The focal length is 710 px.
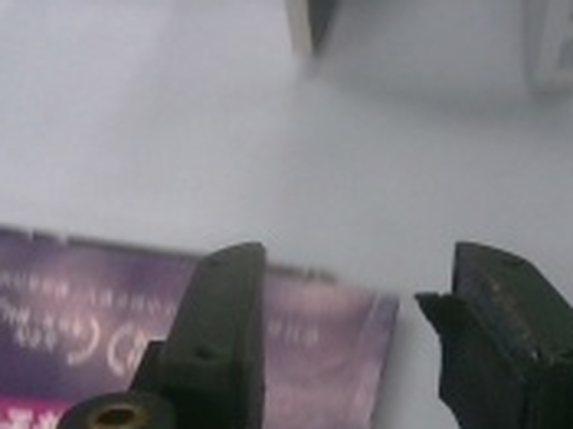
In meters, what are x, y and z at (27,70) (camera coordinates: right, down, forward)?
(-0.101, -0.056, 0.283)

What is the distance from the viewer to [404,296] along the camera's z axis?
196 mm

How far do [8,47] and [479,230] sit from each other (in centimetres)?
20.5

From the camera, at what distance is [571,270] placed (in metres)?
0.189

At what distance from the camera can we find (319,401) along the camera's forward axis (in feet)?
0.585

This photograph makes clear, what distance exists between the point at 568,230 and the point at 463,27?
8.3 cm

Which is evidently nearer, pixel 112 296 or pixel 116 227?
pixel 112 296

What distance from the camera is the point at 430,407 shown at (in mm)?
179

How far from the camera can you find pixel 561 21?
197 millimetres

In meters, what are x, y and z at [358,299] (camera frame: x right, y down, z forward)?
(0.020, 0.024, 0.195)

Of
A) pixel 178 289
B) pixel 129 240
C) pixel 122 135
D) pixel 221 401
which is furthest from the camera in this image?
pixel 122 135

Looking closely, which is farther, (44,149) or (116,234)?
(44,149)

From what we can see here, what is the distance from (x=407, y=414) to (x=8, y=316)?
118 mm

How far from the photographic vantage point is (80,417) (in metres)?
0.067

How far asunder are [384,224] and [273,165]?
0.142 ft

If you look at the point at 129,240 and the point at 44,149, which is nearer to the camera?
the point at 129,240

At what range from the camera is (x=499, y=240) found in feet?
0.650

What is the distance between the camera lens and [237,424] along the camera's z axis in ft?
0.234

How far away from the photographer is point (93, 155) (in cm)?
25.1

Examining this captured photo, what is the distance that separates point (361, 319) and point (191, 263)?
52 millimetres

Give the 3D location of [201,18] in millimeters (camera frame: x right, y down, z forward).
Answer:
(-32, -74, 274)

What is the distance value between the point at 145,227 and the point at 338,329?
2.99 inches

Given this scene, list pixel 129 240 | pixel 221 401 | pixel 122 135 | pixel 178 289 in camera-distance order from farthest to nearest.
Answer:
pixel 122 135
pixel 129 240
pixel 178 289
pixel 221 401
